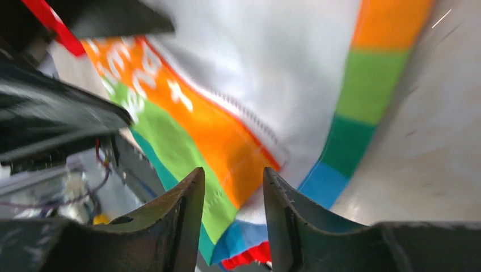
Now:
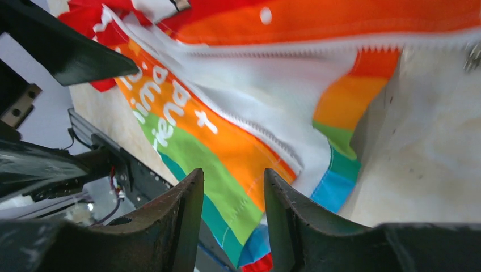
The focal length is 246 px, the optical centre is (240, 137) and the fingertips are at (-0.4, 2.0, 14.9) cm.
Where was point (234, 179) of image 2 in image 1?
[208, 166]
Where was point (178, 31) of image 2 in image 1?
out of view
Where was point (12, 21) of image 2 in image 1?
out of view
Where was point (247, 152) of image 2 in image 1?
[225, 135]
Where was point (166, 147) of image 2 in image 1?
[137, 123]
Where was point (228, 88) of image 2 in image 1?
[203, 55]
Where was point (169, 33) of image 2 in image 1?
out of view
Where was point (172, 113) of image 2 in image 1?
[142, 84]
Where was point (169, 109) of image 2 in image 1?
[139, 79]
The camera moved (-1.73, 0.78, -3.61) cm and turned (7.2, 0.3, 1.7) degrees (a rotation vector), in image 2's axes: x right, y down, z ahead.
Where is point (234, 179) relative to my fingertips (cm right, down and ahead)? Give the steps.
Match in image 1: (208, 166)
Lens distortion: small
Corrected for the turn = (208, 166) rotated by (-7.2, -0.3, -1.7) degrees = (207, 199)
Disparity in x = 207 - 234 = -27 px
Pixels from centre = 207 - 240 = -33 px
Depth = (focal length × move right - pixels from centre × move ahead) / disparity = (246 × (-1.73) - (-33) × (-3.61)) / (-27) = (-425.58 - 119.13) / (-27) = -544.71 / (-27) = 20.2 cm
Right of the camera = (x - centre x) × depth / focal length = (234 - 240) × 20.2 / 246 = -0.5 cm
Down from the camera = (y - centre y) × depth / focal length = (179 - 137) × 20.2 / 246 = 3.4 cm
Offset = (right, down, depth) - fingertips = (-0.5, 3.4, 20.2) - (-0.4, 2.0, 14.9) = (-0.1, 1.4, 5.3) cm
Would the fingertips close on that exact spot? no
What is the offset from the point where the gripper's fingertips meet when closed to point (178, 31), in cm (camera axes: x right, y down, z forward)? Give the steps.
Match in image 1: out of view, so can't triangulate
Estimated depth ≈ 20.5 cm
Right of the camera = (x - centre x) × depth / focal length = (178 - 240) × 20.5 / 246 = -5.2 cm
Down from the camera = (y - centre y) × depth / focal length = (31 - 137) × 20.5 / 246 = -8.8 cm
Offset = (right, down, depth) - fingertips = (-5.2, -8.8, 20.5) - (-0.4, 2.0, 14.9) = (-4.8, -10.8, 5.6) cm
Would the fingertips close on that exact spot? no
